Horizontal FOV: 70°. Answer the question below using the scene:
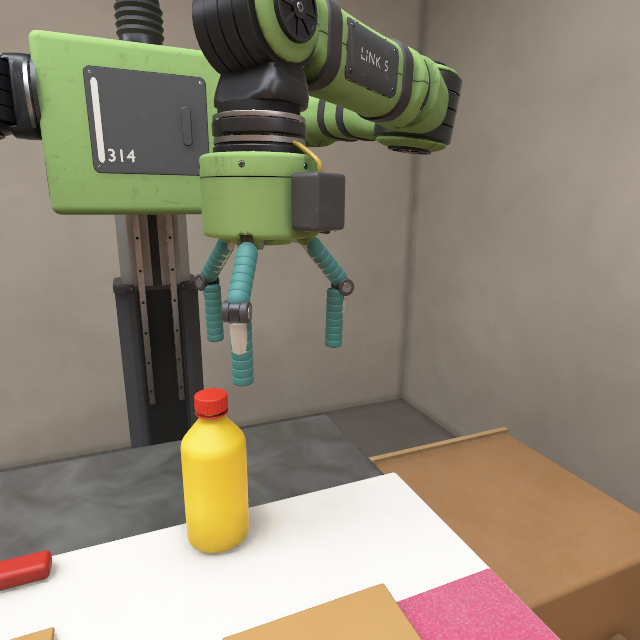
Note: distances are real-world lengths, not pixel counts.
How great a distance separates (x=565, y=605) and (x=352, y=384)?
160.7 centimetres

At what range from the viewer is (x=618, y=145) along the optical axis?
4.204ft

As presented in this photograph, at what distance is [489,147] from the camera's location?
173.0cm

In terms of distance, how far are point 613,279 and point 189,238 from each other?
1.502 meters

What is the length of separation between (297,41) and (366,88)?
0.100 m

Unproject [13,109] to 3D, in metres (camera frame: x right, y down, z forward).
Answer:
(-0.406, -0.279, 0.605)

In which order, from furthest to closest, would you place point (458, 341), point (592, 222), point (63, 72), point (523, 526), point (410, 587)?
point (458, 341) > point (592, 222) > point (523, 526) > point (63, 72) > point (410, 587)

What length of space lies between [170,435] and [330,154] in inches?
58.24

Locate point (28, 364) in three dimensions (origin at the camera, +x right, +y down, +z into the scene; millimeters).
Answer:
(-1116, 170, 1750)

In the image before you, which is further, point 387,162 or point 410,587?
point 387,162

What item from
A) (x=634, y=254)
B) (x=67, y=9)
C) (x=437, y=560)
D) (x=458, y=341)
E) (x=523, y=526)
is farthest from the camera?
(x=458, y=341)

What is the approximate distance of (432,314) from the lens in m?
2.158

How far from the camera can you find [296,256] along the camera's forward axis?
205.9 centimetres

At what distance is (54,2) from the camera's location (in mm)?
1525

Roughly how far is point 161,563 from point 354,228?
190.1cm

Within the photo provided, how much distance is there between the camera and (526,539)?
2.809ft

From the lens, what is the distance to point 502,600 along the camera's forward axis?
33.0 centimetres

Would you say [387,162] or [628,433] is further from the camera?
[387,162]

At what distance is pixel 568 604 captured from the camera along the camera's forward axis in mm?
757

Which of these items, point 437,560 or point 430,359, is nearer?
point 437,560

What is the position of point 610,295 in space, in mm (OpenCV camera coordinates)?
(853, -72, 1342)

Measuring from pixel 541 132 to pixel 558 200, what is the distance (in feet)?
0.788

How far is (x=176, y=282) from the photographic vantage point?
2.899 ft
